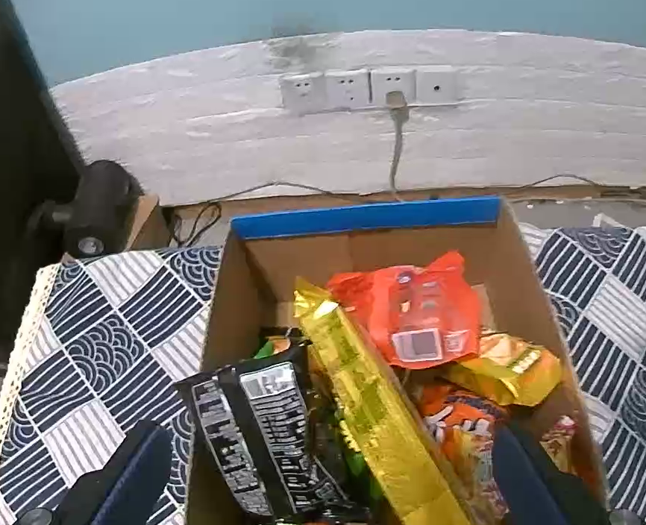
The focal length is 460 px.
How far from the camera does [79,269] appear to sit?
48.7 centimetres

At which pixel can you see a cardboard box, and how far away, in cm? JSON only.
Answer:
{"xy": [521, 256], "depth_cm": 31.7}

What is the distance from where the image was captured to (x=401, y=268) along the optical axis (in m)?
0.317

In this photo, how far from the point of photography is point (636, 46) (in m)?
0.692

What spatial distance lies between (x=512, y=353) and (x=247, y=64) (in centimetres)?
75.3

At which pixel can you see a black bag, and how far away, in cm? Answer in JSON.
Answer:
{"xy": [265, 439], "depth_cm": 23.3}

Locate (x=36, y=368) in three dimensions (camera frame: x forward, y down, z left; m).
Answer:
(0.406, 0.105, 0.303)

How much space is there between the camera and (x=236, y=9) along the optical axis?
2.382 ft

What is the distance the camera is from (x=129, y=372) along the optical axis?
1.358 feet

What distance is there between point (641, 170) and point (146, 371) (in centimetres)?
114.2

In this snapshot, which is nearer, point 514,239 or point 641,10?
point 514,239

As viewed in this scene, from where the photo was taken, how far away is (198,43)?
77.8 cm

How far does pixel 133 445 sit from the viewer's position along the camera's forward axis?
3.64 inches

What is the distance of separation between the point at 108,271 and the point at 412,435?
394 mm

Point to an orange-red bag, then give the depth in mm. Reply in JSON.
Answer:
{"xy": [418, 312], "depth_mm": 290}

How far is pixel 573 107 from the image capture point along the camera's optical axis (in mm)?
829

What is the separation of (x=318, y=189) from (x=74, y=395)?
75.4 centimetres

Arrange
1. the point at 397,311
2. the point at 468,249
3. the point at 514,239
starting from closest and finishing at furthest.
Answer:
1. the point at 397,311
2. the point at 514,239
3. the point at 468,249

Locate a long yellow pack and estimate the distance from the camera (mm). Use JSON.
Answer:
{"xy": [385, 439], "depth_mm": 231}

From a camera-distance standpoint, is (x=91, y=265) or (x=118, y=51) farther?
(x=118, y=51)

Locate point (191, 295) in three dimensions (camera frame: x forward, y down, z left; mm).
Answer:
(459, 33, 136)

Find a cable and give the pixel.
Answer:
(398, 136)
